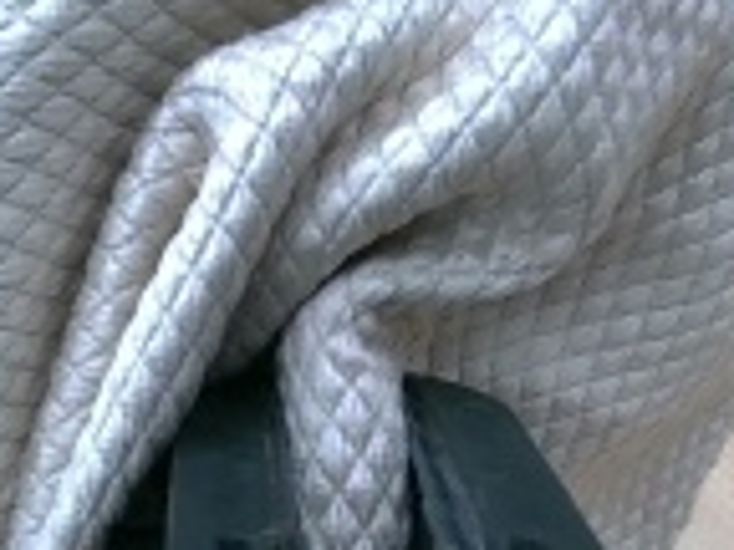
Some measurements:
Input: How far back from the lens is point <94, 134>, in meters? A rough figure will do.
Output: 0.09
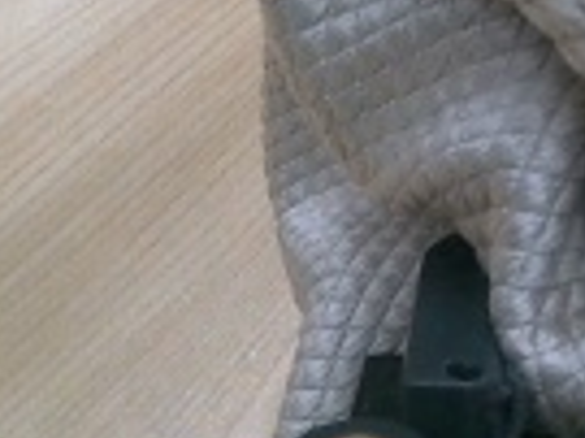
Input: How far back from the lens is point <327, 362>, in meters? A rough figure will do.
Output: 0.12
